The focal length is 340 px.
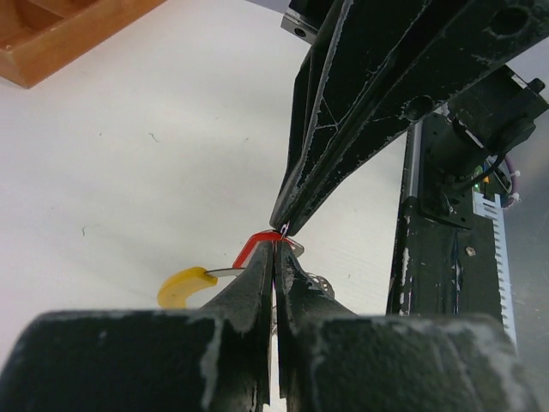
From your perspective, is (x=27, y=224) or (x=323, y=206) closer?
(x=27, y=224)

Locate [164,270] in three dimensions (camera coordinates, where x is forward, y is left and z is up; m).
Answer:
(0.314, 0.109, -0.061)

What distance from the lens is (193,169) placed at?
1.251ft

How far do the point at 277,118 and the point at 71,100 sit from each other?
25.4 centimetres

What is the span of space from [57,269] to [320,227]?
0.846 feet

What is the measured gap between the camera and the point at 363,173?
16.93 inches

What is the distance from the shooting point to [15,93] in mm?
391

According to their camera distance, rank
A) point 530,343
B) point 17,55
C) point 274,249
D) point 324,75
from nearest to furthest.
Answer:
point 324,75
point 274,249
point 530,343
point 17,55

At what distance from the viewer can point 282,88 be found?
0.486 m

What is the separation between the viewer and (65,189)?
0.338 metres

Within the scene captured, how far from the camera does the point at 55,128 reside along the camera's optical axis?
0.375m

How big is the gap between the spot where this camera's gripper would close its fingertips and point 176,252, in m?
0.204

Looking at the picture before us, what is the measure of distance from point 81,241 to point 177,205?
9.4 centimetres

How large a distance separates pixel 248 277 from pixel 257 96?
0.406 metres

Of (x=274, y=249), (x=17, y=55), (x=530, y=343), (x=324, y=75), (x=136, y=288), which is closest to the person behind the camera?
(x=324, y=75)

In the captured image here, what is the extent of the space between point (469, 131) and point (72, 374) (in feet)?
1.412

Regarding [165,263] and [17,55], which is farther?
[17,55]

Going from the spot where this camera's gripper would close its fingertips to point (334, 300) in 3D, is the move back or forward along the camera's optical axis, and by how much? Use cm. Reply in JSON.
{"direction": "back", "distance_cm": 6.5}

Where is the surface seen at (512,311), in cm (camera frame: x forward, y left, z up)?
(36.0, -25.3, -11.5)

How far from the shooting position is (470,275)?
37.2 centimetres

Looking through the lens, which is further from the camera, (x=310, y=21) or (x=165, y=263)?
(x=165, y=263)

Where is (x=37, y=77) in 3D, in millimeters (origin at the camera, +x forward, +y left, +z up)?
(401, 294, 155)

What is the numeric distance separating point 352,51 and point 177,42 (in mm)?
480

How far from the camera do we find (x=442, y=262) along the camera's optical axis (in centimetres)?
37.6

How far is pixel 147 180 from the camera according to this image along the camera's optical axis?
1.188 feet

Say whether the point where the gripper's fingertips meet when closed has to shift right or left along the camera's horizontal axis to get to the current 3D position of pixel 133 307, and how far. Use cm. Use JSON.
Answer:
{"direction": "left", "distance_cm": 12.6}

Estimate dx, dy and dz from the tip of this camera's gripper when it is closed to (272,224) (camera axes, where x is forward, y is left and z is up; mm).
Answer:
(2, 1, 11)
